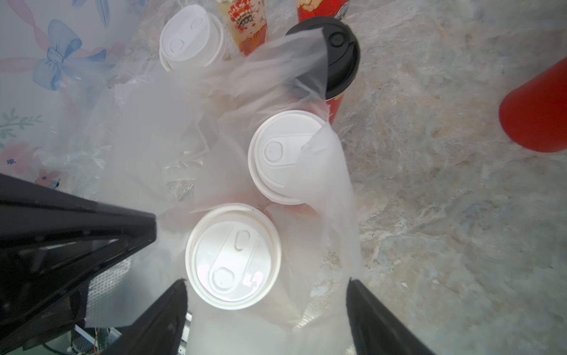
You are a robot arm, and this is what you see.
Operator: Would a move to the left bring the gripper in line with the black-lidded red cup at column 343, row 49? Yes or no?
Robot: no
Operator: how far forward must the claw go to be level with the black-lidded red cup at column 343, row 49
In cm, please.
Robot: 17.6
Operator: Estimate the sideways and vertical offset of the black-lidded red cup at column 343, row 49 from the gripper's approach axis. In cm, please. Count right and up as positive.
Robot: [7.3, 10.6]
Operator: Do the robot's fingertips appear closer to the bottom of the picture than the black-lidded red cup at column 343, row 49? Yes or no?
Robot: yes
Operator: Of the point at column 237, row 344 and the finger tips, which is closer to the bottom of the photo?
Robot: the point at column 237, row 344
